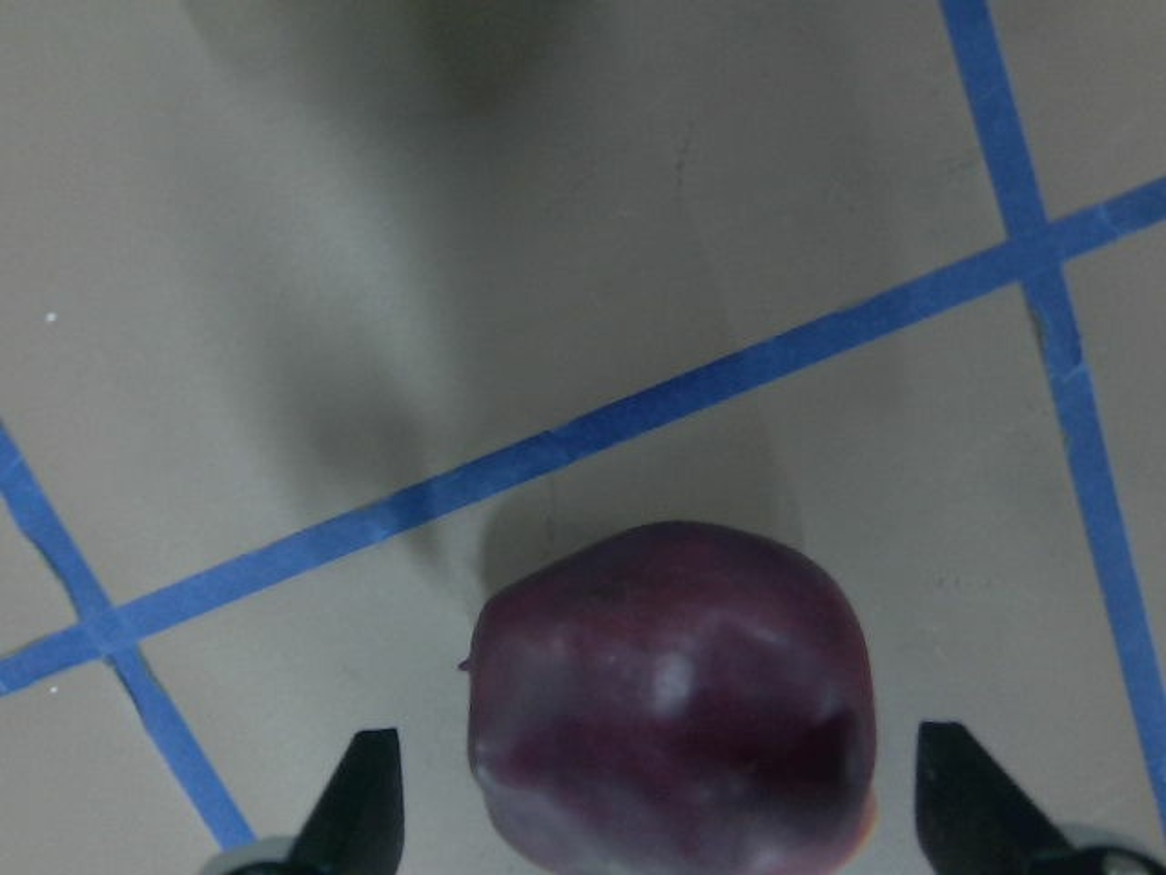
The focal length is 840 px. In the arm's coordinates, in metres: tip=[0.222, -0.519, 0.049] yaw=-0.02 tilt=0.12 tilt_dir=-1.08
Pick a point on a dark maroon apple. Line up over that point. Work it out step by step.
Dark maroon apple: pixel (675, 700)
Going straight down, the gripper lands at: (653, 744)
Gap right in the picture ≈ 0.004 m
Gap up in the picture ≈ 0.012 m
Picture right, in the arm's axes = (cos(yaw), sin(yaw)) = (cos(-0.02), sin(-0.02)) = (1.000, -0.020)
Picture up, in the arm's axes = (-sin(yaw), cos(yaw)) = (0.020, 1.000)
Move = gap right × picture right + gap up × picture up = 0.004 × (1.000, -0.020) + 0.012 × (0.020, 1.000) = (0.004, 0.012) m
New position = tip + move = (0.222, -0.519) + (0.004, 0.012) = (0.226, -0.507) m
Length of the move = √(0.004² + 0.012²) = 0.013 m
Lined up already (within 0.02 m)? 0.013 < 0.02, so yes
